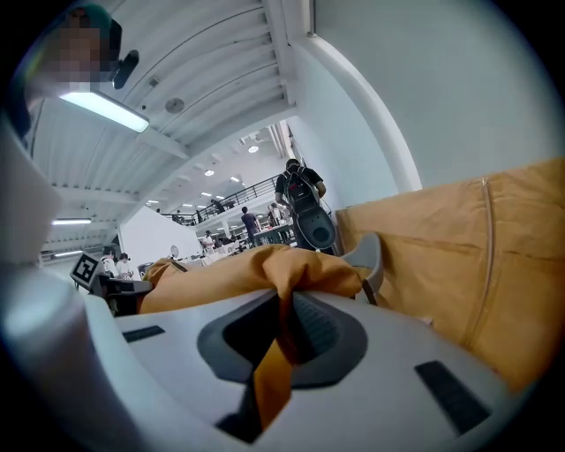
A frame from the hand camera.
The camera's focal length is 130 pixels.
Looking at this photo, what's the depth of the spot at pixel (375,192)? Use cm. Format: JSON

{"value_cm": 76}

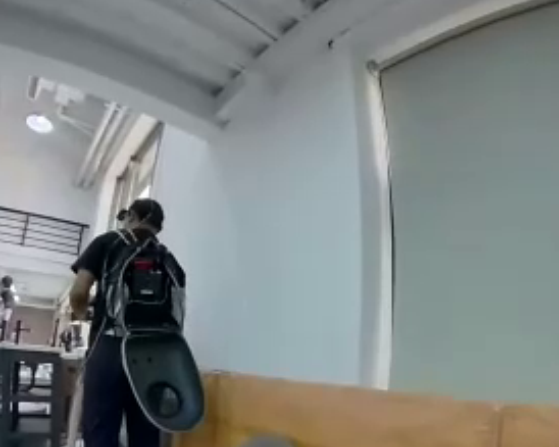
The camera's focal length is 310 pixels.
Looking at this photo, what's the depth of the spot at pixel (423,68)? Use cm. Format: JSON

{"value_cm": 146}

